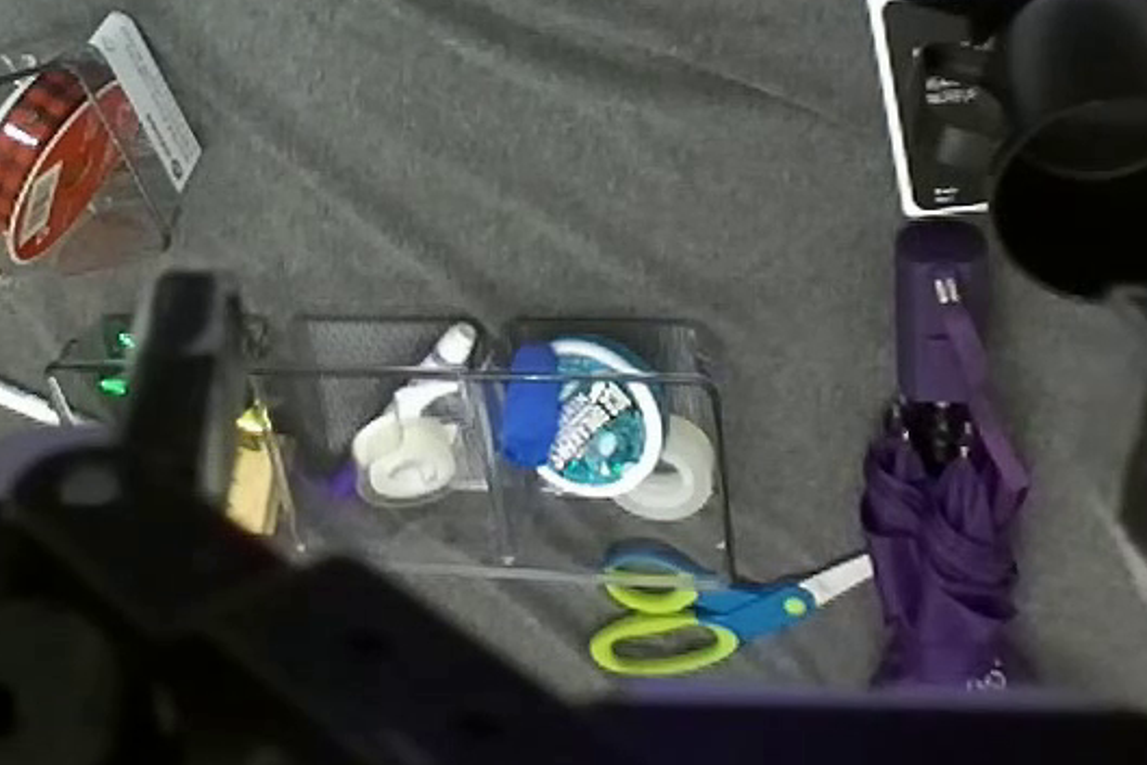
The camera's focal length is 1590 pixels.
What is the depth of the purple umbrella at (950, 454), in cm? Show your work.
True size ≈ 6.6 cm
Opposite edges: (868, 452), (1017, 457)
Size in the image = √((1017 − 868)² + (457 − 452)²) = 149 px
Distance = focal length × true size / size in the image = 1590 × 6.6 / 149 = 70.4 cm
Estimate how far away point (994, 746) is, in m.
0.093
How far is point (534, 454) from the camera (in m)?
0.784
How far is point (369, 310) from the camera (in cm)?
80.6
